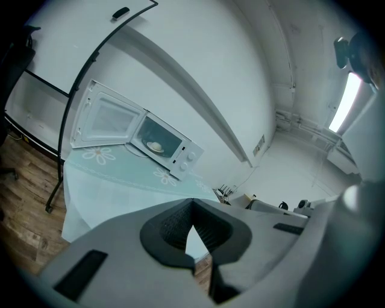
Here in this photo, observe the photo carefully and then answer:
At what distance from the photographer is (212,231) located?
0.231 feet

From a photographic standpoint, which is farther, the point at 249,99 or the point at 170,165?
the point at 249,99

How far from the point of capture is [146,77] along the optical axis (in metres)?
0.630

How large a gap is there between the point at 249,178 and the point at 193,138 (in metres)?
2.550

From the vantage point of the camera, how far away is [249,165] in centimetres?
268.4

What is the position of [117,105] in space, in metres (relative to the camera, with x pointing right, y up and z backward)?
(-0.315, 0.202, -0.291)

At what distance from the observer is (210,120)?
1226mm

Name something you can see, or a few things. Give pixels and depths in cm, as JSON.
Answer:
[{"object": "dish", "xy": [156, 147], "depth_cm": 62.3}]

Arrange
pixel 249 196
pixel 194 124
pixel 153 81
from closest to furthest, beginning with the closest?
pixel 153 81
pixel 194 124
pixel 249 196

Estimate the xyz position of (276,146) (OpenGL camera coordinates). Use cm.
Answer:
(283.3, 24.5, -243.1)

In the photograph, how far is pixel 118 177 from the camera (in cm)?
28.5

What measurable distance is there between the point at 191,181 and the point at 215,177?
4.913 feet

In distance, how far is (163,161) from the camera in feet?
1.903

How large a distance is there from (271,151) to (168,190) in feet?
11.408

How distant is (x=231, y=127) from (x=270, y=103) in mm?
1559

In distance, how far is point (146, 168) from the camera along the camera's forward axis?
18.06 inches

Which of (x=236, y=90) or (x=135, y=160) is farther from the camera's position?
(x=236, y=90)

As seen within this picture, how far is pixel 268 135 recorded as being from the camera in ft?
7.472
